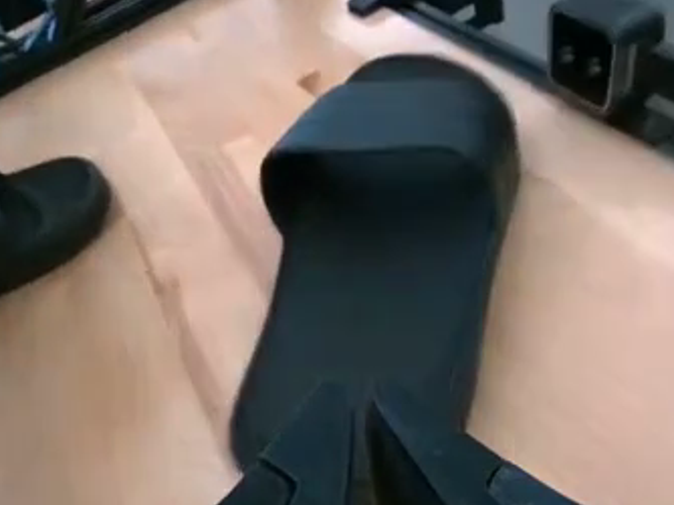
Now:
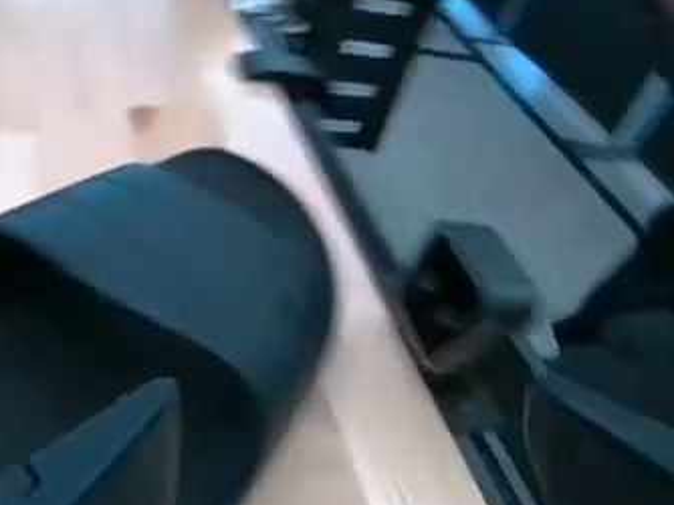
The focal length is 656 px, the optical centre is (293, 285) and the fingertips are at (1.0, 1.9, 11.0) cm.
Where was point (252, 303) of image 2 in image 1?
[441, 117]
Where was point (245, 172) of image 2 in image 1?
[395, 63]
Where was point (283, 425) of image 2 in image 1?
[510, 187]
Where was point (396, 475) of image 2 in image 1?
[614, 194]
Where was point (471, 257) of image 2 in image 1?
[585, 12]
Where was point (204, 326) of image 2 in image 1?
[421, 141]
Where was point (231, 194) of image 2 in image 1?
[394, 76]
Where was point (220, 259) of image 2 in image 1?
[407, 104]
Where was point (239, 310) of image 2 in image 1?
[436, 123]
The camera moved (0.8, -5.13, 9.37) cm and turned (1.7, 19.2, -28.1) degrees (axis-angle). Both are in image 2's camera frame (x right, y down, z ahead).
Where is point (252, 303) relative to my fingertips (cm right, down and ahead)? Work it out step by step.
Match in image 1: (441, 117)
Lens distortion: small
Without the rotation = (441, 117) rotated by (-1.7, -19.2, 28.1) degrees = (281, 176)
Parallax in y = 176 − 303 = -127 px
Pixels from centre = 176 − 285 = -109 px
Depth = (focal length × move down − pixels from centre × move ahead) ÷ parallax = (656 × (-5.13) − (-109) × 9.37) ÷ (-127) = (-3365.28 − (-1021.33)) ÷ (-127) = -2343.95 ÷ (-127) = 18.5 cm
Right of the camera = (x − centre x) × depth ÷ focal length = (252 − 293) × 18.5 ÷ 656 = -1.2 cm
Down from the camera = (y − centre y) × depth ÷ focal length = (303 − 285) × 18.5 ÷ 656 = 0.5 cm
Offset = (right, down, depth) − fingertips = (-1.2, 0.5, 18.5) − (1.0, 1.9, 11.0) = (-2.2, -1.4, 7.5) cm
Between the fingers? no
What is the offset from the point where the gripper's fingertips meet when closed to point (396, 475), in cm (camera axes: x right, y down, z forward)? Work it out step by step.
Match in image 1: (614, 194)
Lens distortion: small
Without the rotation = (614, 194) rotated by (-1.7, -19.2, 28.1) degrees = (379, 317)
Parallax in y = 317 − 475 = -158 px
Pixels from centre = 317 − 285 = 32 px
Depth = (focal length × move down − pixels from centre × move ahead) ÷ parallax = (656 × (-5.13) − 32 × 9.37) ÷ (-158) = (-3365.28 − 299.84) ÷ (-158) = -3665.12 ÷ (-158) = 23.2 cm
Right of the camera = (x − centre x) × depth ÷ focal length = (396 − 293) × 23.2 ÷ 656 = 3.6 cm
Down from the camera = (y − centre y) × depth ÷ focal length = (475 − 285) × 23.2 ÷ 656 = 6.7 cm
Offset = (right, down, depth) − fingertips = (3.6, 6.7, 23.2) − (1.0, 1.9, 11.0) = (2.6, 4.8, 12.2) cm
Between the fingers? no
